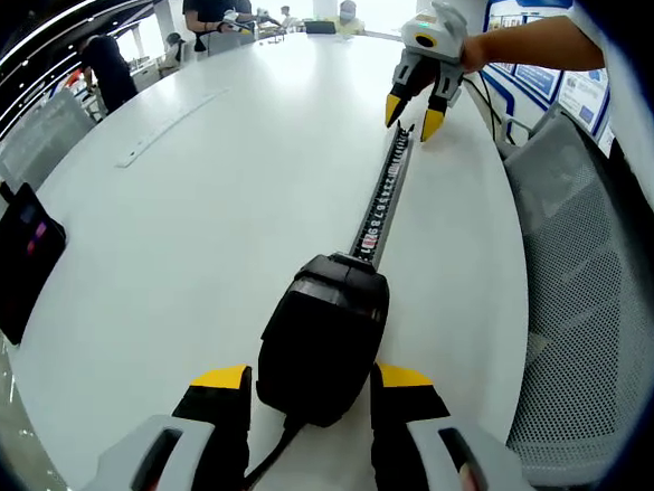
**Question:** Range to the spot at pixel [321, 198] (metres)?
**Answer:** It's 0.235 metres away.

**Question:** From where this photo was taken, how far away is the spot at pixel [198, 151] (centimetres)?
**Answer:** Roughly 28.9 centimetres.

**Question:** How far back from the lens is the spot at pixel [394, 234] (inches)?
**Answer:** It's about 8.4 inches away.

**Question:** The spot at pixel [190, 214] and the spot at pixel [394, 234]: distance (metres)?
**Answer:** They're about 0.209 metres apart.

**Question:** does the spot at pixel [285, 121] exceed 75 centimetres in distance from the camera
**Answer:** No

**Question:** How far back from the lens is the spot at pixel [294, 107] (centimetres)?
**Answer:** Depth: 35.7 centimetres.

